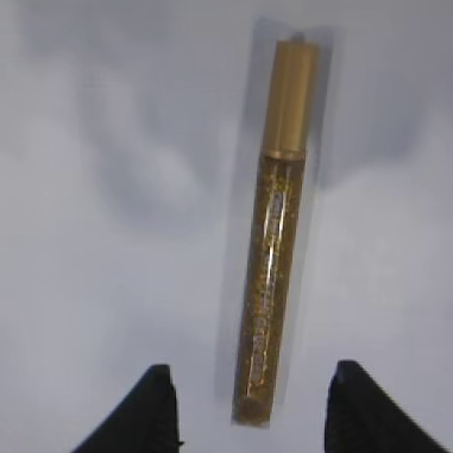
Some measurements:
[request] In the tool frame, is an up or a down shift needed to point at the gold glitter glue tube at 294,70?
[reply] Move the gripper up.
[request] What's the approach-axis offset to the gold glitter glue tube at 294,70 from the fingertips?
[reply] Something like 0.07 meters.
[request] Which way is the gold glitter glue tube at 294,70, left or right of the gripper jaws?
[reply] From what I can see, right.
